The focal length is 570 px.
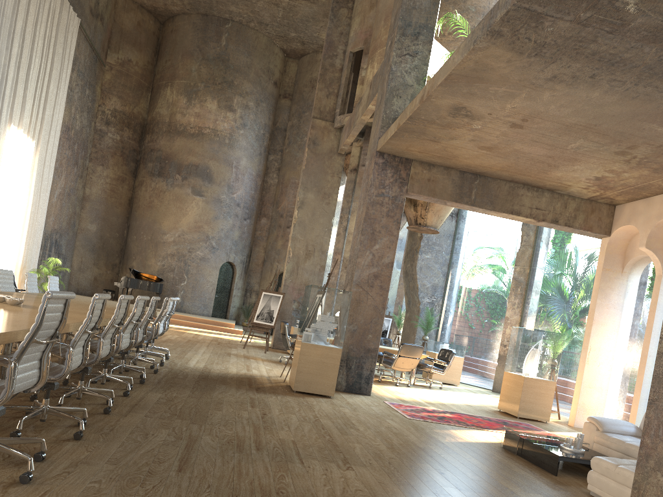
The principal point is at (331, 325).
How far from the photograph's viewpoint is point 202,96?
21.5m

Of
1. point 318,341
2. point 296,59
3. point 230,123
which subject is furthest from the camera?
point 318,341

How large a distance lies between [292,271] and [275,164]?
978 centimetres

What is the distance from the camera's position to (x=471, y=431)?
7.31 m

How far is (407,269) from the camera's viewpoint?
16.6 meters

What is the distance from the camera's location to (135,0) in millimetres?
21290

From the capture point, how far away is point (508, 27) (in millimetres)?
4877

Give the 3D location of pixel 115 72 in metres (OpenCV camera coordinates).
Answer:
(-8.09, -9.49, 21.31)

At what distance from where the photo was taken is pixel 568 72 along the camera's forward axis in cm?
546

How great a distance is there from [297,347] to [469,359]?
84.9 ft

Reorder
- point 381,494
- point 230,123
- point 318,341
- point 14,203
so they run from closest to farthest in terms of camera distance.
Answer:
point 381,494 → point 14,203 → point 230,123 → point 318,341

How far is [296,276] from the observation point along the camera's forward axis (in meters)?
15.8

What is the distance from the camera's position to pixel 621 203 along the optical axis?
949 cm

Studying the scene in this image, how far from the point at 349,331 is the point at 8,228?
10660 mm

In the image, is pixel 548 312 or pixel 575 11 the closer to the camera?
pixel 575 11

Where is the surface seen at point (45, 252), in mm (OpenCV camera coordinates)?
(-9142, -2347, 18198)

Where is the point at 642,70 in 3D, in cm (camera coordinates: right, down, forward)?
(284, -233, 519)

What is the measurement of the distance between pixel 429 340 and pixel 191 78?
33.9 meters

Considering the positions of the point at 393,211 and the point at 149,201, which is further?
the point at 149,201

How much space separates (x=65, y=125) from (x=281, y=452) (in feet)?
56.6

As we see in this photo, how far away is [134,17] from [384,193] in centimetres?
1781

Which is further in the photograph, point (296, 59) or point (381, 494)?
point (296, 59)

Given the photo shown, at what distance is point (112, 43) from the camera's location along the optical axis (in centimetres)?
2113
